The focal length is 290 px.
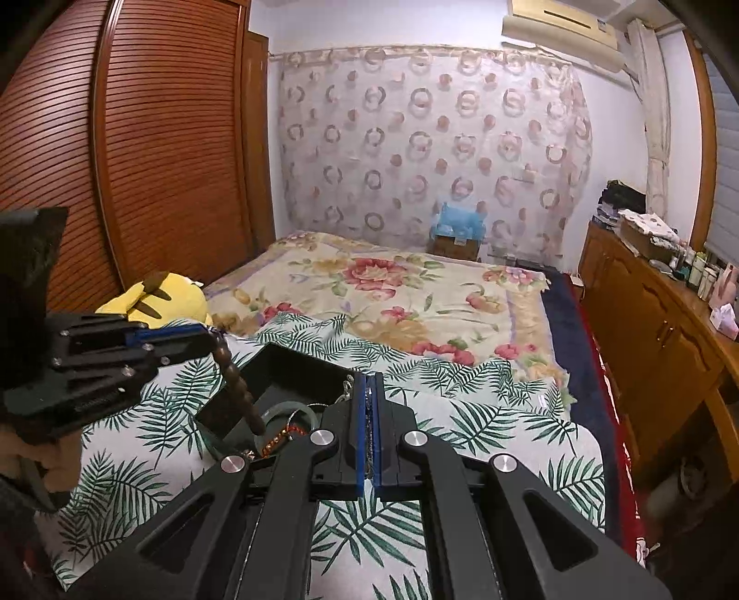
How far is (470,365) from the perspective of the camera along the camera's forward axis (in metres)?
0.72

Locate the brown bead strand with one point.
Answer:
(236, 383)

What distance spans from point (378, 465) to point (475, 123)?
2073 mm

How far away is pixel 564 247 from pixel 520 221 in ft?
1.35

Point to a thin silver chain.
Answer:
(368, 416)

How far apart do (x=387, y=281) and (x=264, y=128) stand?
169.8cm

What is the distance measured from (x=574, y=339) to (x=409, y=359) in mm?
621

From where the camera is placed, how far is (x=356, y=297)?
1.05 meters

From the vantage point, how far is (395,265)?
50.02 inches

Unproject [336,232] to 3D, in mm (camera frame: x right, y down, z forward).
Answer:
(-259, -641, 2254)

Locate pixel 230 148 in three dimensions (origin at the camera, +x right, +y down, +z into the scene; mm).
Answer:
(-629, -746, 1035)

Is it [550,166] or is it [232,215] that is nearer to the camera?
[232,215]

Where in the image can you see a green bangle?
[282, 411]

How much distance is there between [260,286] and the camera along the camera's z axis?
3.423 ft

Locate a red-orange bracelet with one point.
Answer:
[280, 436]

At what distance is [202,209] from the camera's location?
0.99 m

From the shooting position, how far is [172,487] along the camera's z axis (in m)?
0.20

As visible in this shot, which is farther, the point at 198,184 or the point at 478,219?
the point at 478,219

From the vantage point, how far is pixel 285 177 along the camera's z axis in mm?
2104

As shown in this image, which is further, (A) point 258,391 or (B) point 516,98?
(B) point 516,98

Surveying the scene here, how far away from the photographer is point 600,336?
130.6cm
